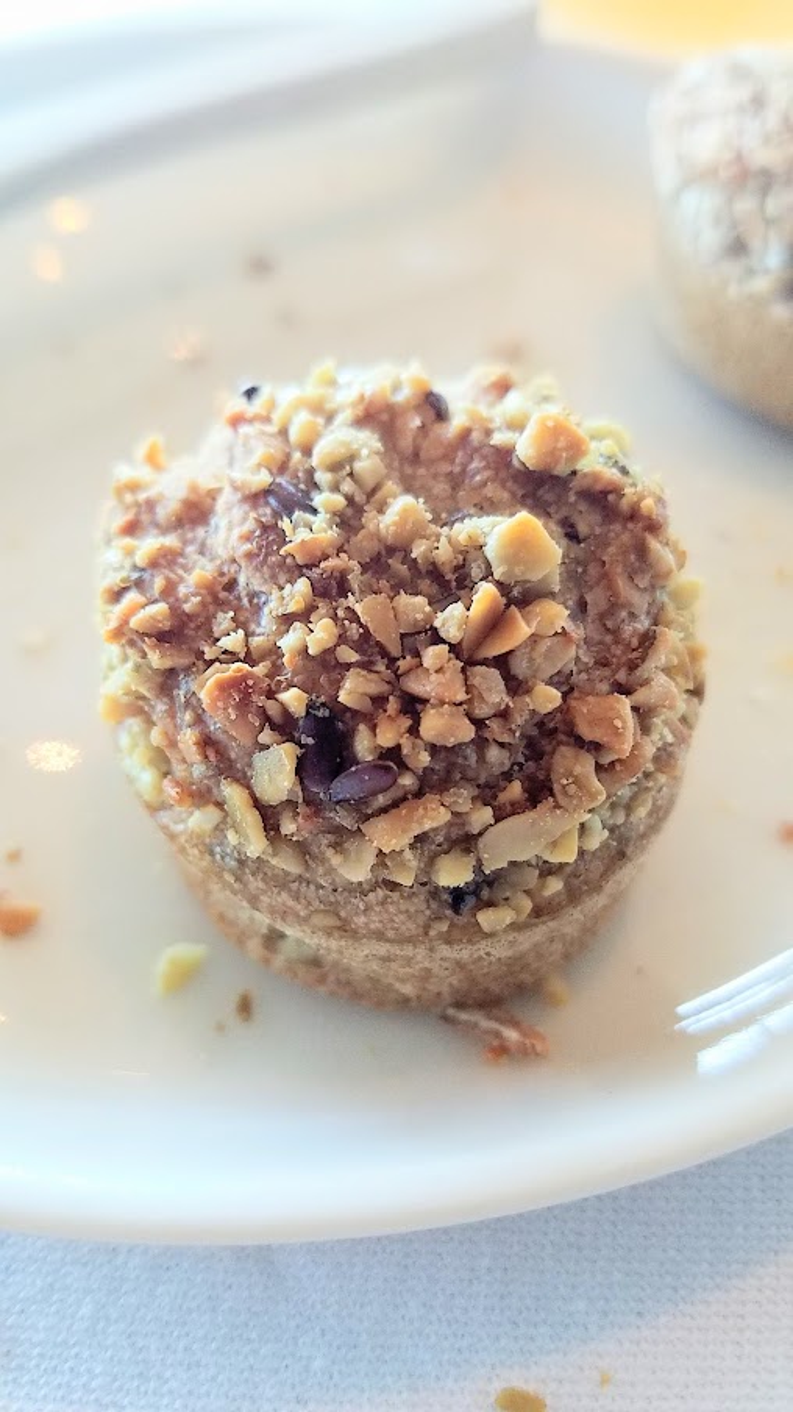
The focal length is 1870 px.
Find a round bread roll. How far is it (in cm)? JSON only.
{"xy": [401, 675], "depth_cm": 14.9}
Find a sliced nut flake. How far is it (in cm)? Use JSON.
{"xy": [522, 836], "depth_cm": 14.9}
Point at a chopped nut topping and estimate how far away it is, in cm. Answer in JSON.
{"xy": [405, 823], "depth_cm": 14.7}
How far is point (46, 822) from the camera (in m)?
0.180
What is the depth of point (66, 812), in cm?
18.1
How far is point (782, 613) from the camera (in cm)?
19.8
